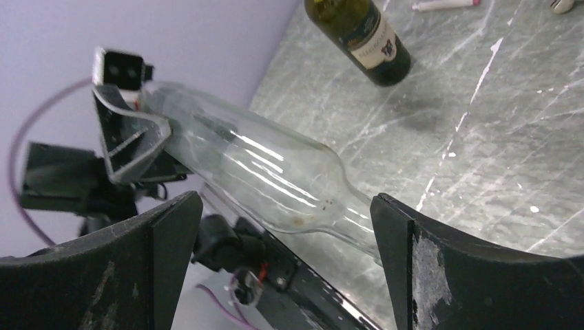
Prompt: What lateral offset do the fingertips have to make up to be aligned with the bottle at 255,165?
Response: Left: 0.023m

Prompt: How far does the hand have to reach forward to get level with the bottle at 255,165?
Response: ~0.048m

